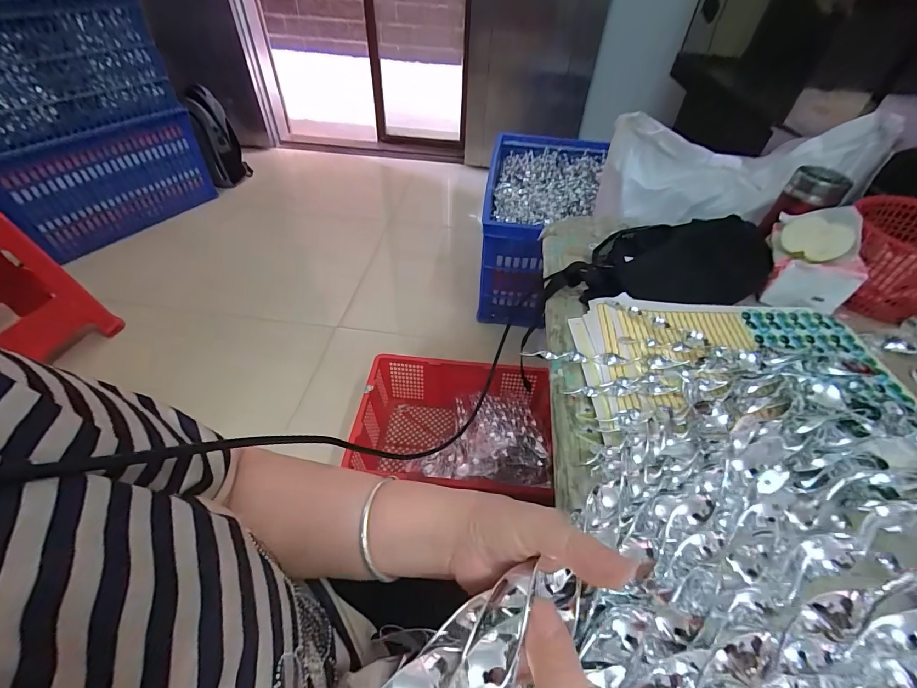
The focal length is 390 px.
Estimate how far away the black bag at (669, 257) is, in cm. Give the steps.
Endpoints: (543, 280), (772, 271)
Real span ≈ 34.7 cm
Apparent span = √((772 - 543)² + (280 - 271)²) = 229 px
Distance from the camera = focal length × real span / apparent span = 390 × 34.7 / 229 = 59.1 cm
